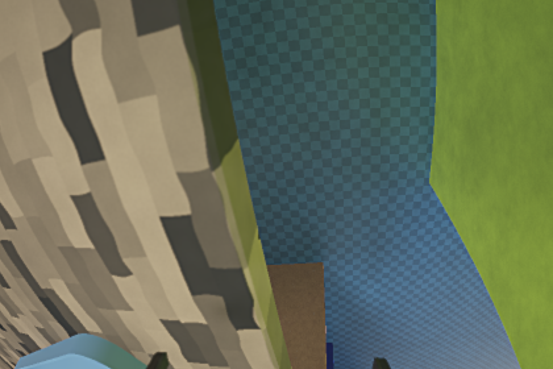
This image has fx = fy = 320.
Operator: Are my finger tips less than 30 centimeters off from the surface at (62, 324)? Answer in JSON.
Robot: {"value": true}
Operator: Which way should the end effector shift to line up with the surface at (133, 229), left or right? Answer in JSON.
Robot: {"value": "left"}
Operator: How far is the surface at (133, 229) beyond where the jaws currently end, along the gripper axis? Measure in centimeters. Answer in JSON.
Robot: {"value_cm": 1.9}
